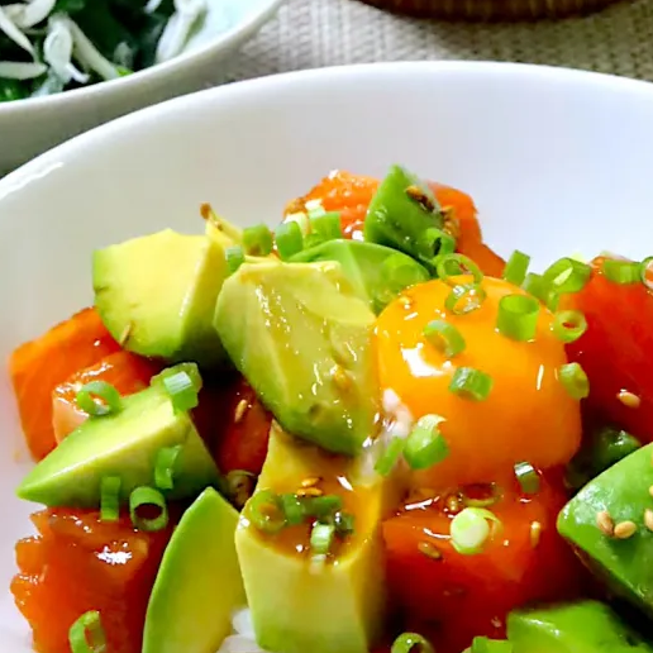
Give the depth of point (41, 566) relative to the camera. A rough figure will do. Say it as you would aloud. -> three hundred twenty-one millimetres
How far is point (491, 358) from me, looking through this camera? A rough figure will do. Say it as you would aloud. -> three hundred sixteen millimetres
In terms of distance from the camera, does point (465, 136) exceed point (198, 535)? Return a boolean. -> true
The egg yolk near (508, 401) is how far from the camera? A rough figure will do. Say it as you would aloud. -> three hundred twelve millimetres
